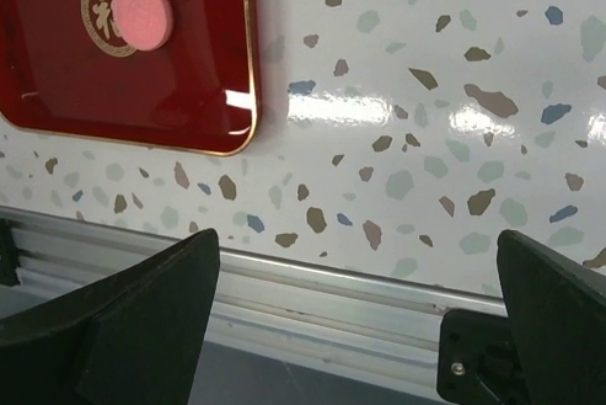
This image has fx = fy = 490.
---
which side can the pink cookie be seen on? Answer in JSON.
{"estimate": "left"}
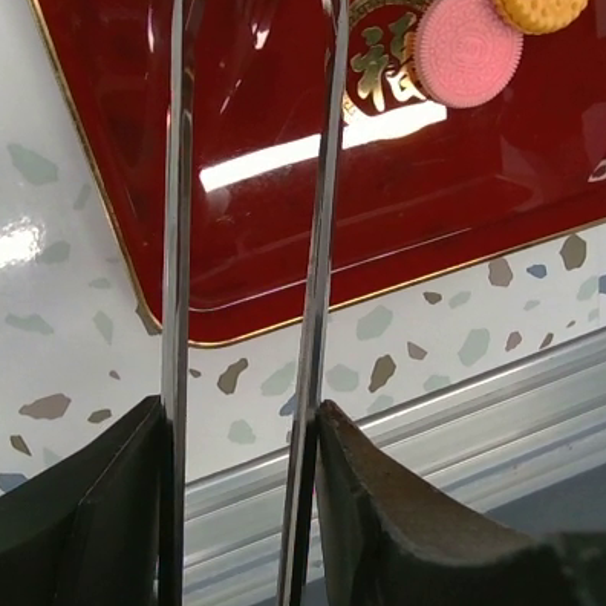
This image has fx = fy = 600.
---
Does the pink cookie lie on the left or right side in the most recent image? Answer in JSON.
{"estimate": "right"}
